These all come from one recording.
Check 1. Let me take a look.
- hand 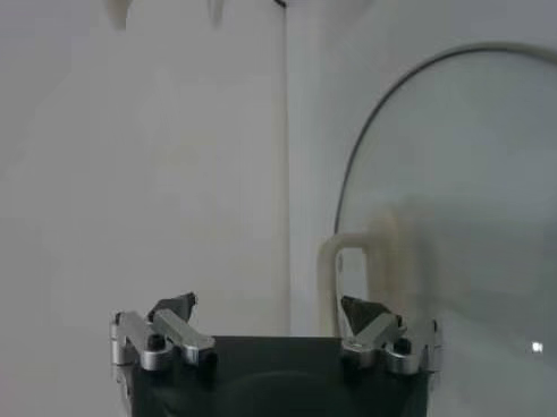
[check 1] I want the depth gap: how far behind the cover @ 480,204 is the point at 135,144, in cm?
31.2
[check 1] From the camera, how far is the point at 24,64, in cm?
47.9
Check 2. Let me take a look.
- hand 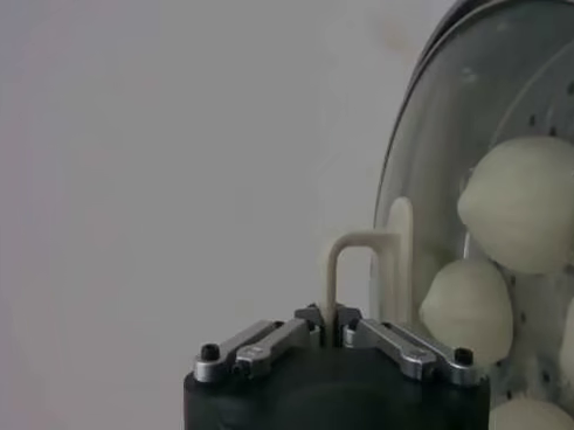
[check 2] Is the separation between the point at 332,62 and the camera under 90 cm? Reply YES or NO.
YES.
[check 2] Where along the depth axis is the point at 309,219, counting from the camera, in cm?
52.9
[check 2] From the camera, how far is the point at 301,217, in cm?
53.0
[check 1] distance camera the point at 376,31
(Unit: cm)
28.2
